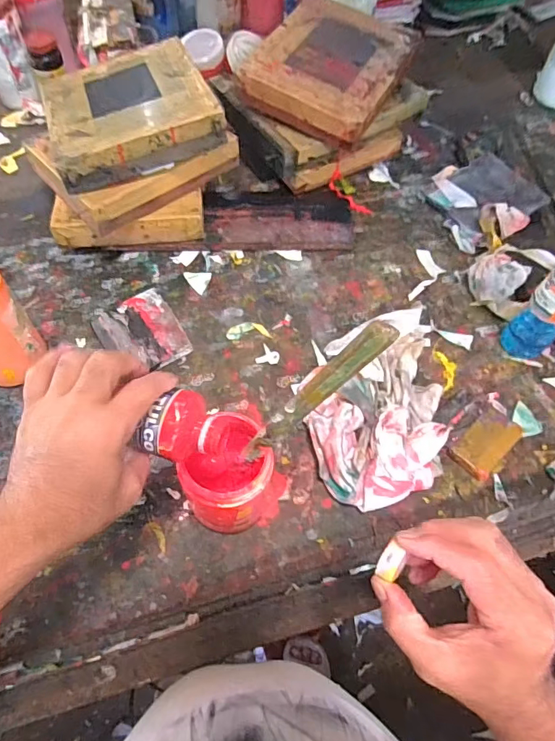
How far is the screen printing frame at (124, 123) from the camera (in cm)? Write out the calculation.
Endpoints: (46, 143), (211, 88)
Physical size ≈ 26.1 cm
Apparent size = sqrt((211 - 46)^2 + (143 - 88)^2) = 174 px
Focal length ≈ 460 px
Depth = focal length * physical size / apparent size = 460 * 26.1 / 174 = 69.0 cm
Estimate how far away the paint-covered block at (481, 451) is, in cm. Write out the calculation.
Endpoints: (506, 418), (464, 469)
Physical size ≈ 8.1 cm
Apparent size = sqrt((506 - 464)^2 + (469 - 418)^2) = 66 px
Depth = focal length * physical size / apparent size = 460 * 8.1 / 66 = 56.5 cm
